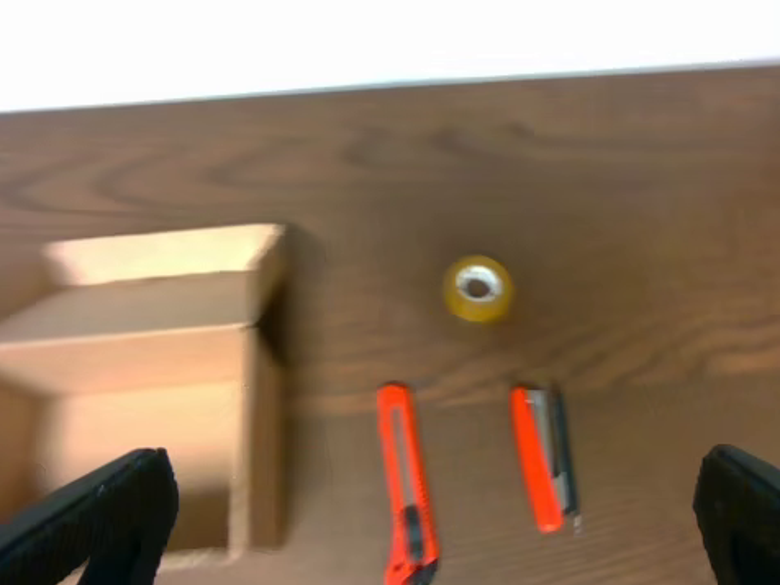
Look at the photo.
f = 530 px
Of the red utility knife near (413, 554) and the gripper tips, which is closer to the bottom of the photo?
the red utility knife near (413, 554)

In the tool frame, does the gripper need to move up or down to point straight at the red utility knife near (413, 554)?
down

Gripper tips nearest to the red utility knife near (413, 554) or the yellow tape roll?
red utility knife

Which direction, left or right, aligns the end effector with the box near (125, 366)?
left

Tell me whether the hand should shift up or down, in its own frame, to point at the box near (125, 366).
down

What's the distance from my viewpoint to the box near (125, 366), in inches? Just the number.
14.7

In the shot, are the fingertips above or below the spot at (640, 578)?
above

